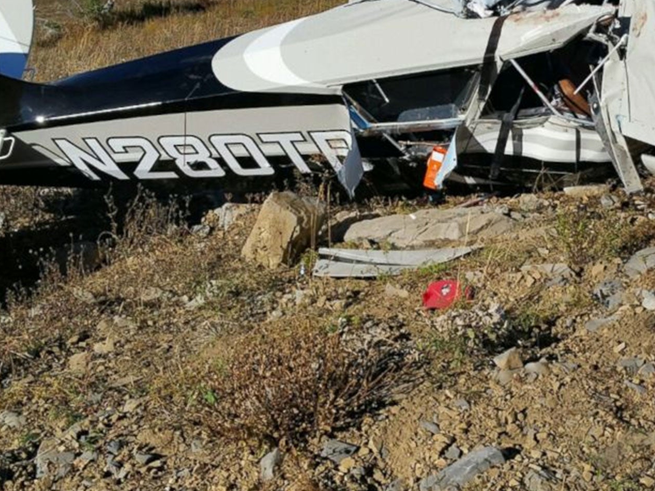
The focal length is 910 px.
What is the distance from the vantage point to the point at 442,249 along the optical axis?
647 cm

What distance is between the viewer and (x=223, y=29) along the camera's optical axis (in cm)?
1483

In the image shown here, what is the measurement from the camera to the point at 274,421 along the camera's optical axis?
4.33m

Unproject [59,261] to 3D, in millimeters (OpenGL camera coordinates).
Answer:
(-2206, -130, -7412)

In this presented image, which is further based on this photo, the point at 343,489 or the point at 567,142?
the point at 567,142

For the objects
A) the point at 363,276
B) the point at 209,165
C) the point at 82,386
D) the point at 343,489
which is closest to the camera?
the point at 343,489

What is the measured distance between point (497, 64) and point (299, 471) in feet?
12.3

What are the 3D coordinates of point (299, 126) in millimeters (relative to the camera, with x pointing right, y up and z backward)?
(-224, 954, -7238)

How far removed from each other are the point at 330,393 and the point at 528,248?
2.29 metres

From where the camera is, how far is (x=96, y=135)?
732 cm

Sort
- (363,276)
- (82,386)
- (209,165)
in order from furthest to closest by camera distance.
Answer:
(209,165), (363,276), (82,386)

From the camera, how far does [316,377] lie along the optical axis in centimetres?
448

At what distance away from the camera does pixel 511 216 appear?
690cm

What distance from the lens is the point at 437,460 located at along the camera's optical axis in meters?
4.13

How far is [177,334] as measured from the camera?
5.73 meters

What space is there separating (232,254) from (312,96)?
1.40 m

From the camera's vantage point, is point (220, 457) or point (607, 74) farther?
point (607, 74)

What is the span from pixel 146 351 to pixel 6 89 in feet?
10.1

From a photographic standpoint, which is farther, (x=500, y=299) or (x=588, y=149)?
(x=588, y=149)

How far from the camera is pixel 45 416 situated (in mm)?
4983

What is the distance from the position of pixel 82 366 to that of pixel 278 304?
131cm

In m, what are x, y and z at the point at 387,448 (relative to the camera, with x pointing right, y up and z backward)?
(0.27, -0.93, -4.28)

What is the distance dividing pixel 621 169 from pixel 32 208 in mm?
5308
